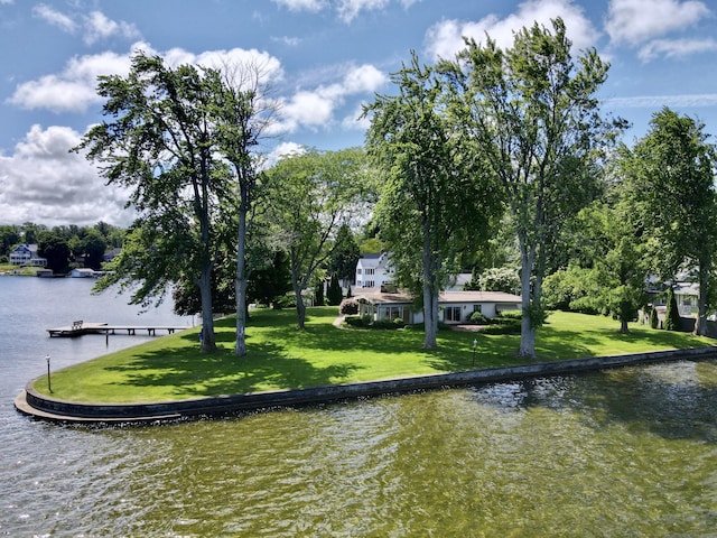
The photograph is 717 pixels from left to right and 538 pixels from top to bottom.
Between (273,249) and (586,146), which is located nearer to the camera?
(586,146)

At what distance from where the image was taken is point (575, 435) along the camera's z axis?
17.1 meters

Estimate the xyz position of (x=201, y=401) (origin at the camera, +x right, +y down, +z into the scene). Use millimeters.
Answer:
(-6178, 5211, 18516)

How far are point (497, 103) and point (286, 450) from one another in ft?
71.4

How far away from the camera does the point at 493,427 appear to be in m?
17.6

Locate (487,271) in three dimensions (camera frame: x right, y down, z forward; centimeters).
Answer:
(1039, 22, 3788)

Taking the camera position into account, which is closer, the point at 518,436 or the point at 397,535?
the point at 397,535

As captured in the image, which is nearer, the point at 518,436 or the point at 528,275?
the point at 518,436

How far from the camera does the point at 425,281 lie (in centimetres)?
3022

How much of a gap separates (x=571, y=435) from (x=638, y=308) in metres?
28.9

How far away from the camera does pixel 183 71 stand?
85.3 feet

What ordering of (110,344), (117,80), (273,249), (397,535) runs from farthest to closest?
(110,344)
(273,249)
(117,80)
(397,535)

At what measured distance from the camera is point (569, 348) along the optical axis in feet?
104

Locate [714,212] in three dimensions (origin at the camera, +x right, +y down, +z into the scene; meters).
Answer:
(26.56, -4.22, 35.22)

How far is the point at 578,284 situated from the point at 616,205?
7.53 metres

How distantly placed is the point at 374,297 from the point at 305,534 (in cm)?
3375

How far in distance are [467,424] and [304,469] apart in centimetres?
703

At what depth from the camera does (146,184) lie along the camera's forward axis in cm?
2644

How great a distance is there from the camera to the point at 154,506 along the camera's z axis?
462 inches

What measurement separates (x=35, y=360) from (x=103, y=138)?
603 inches

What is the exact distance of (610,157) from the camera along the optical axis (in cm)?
2858

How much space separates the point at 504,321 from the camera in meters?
41.6

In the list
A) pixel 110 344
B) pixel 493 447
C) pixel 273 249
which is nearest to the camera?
pixel 493 447
